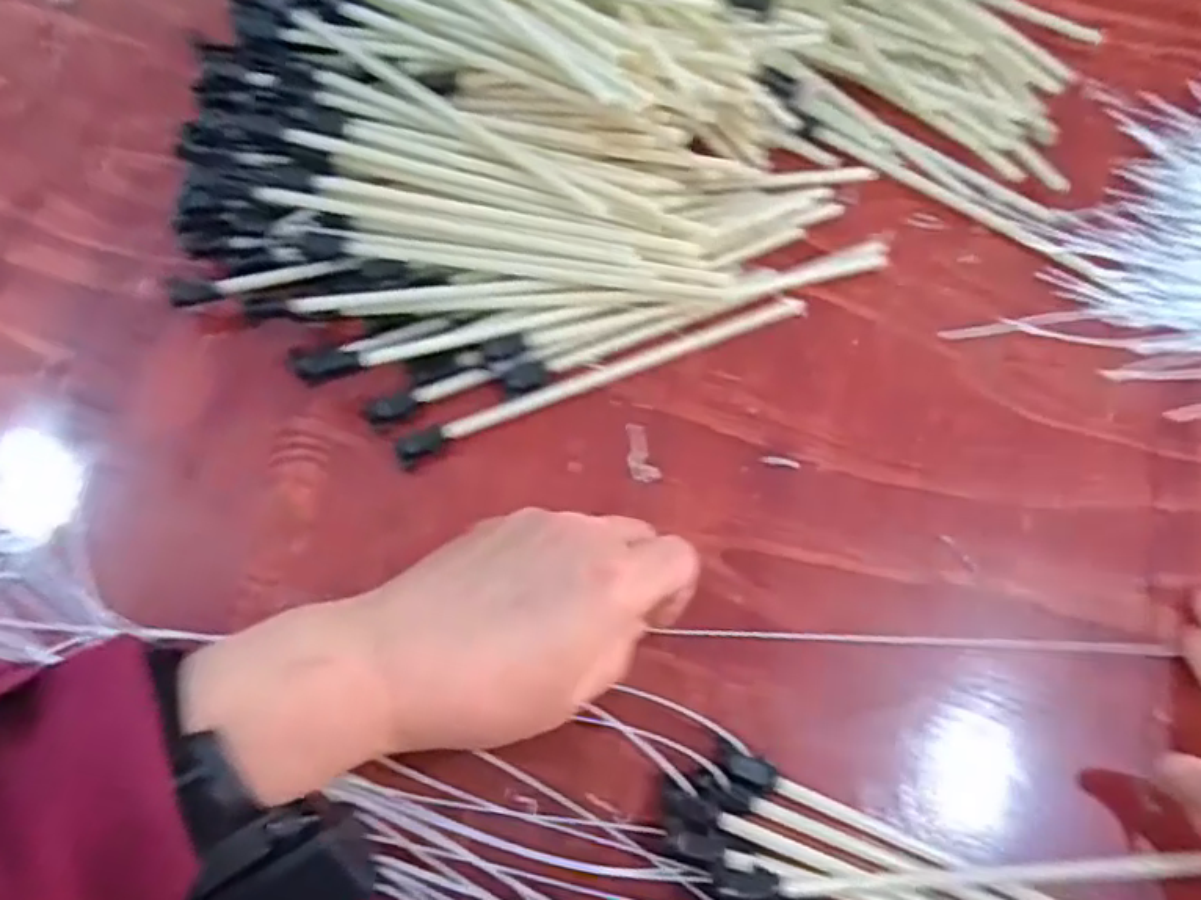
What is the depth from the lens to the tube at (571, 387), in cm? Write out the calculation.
Edges: (396, 454), (797, 298)
True size parallel to the image plane ~ 19.8 cm
Size in pixels = sqrt((797 - 396)**2 + (454 - 298)**2) = 430 px
Focal length ~ 870 px
Depth = focal length * true size / size in pixels = 870 * 19.8 / 430 = 40.1 cm
